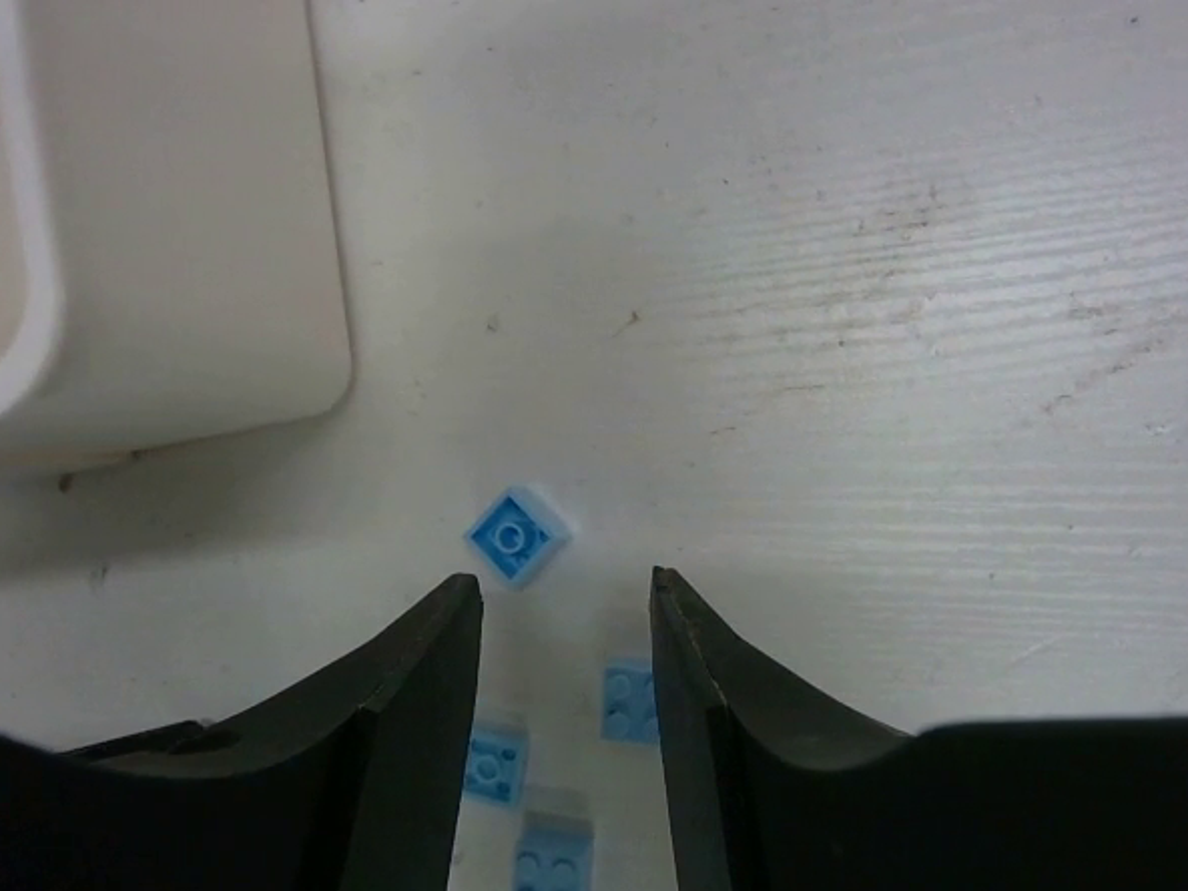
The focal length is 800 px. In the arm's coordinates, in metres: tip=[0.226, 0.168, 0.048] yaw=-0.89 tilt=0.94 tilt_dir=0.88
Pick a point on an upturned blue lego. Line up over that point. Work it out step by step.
Upturned blue lego: at (518, 536)
Where the gripper would land: (602, 578)
Offset right in the picture ≈ -0.017 m
Offset up in the picture ≈ 0.010 m
Picture right, in the arm's axes = (cos(yaw), sin(yaw)) = (cos(-0.89), sin(-0.89)) = (0.629, -0.777)
Picture up, in the arm's axes = (-sin(yaw), cos(yaw)) = (0.777, 0.629)
Move = offset right · picture right + offset up · picture up = -0.017 · (0.629, -0.777) + 0.010 · (0.777, 0.629) = (-0.003, 0.019) m
Target = tip + move = (0.226, 0.168) + (-0.003, 0.019) = (0.223, 0.187) m
Distance to move = √((-0.003)² + 0.019²) = 0.019 m
Lined up to begin with (within 0.02 m)? 0.019 < 0.02, so yes
